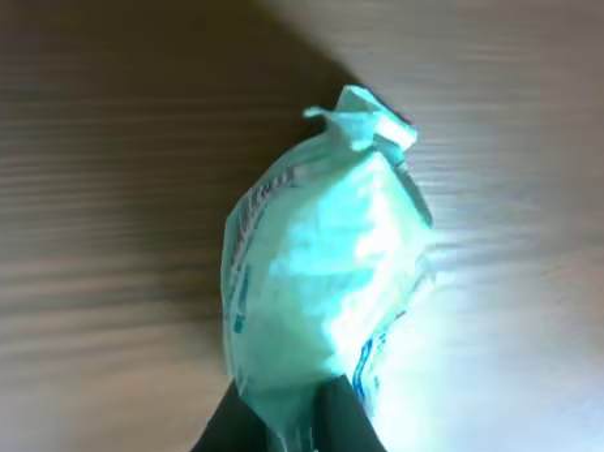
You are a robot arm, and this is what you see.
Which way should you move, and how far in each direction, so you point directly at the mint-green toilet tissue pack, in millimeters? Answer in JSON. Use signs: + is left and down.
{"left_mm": -8, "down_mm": -31}

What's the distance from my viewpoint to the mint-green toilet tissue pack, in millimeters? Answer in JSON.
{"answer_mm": 81}

